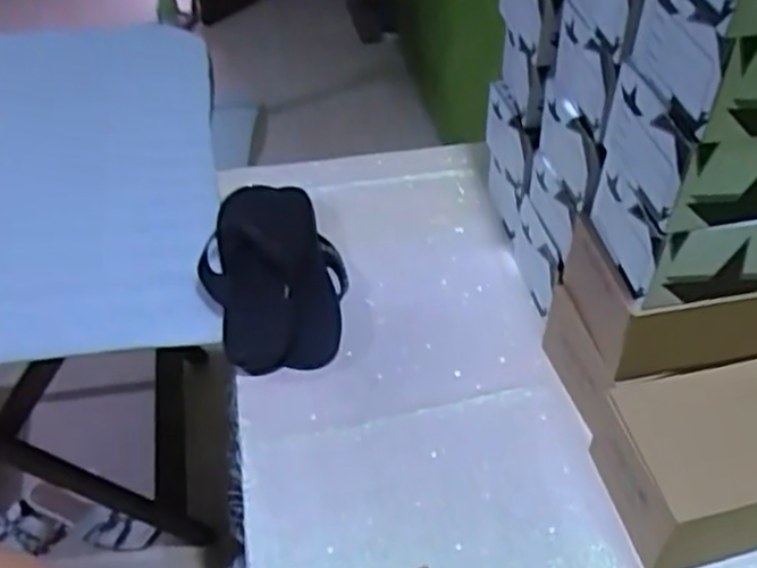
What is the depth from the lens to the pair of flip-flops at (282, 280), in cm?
97.7
